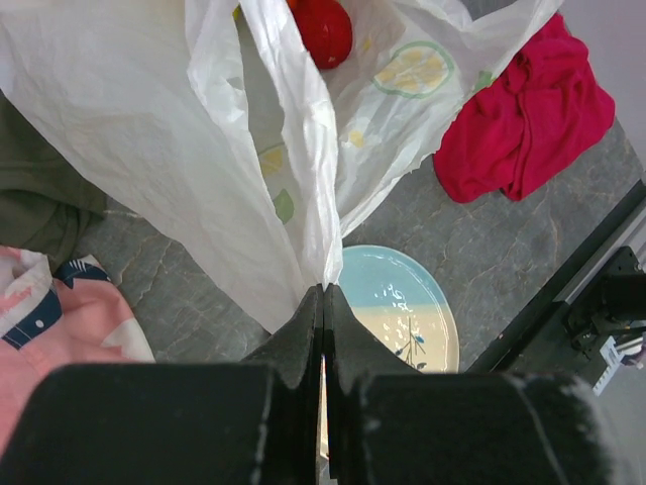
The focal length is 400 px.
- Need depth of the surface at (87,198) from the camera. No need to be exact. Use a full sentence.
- In camera coordinates, the surface at (87,198) has a depth of 29 centimeters.
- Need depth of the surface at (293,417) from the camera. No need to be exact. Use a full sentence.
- In camera coordinates, the surface at (293,417) has a depth of 5 centimeters.
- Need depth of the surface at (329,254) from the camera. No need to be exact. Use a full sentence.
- In camera coordinates, the surface at (329,254) has a depth of 15 centimeters.
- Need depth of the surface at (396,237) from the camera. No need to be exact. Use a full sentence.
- In camera coordinates, the surface at (396,237) has a depth of 44 centimeters.
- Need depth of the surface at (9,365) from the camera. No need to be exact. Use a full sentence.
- In camera coordinates, the surface at (9,365) has a depth of 22 centimeters.
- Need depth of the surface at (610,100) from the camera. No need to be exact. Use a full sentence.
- In camera coordinates, the surface at (610,100) has a depth of 62 centimeters.
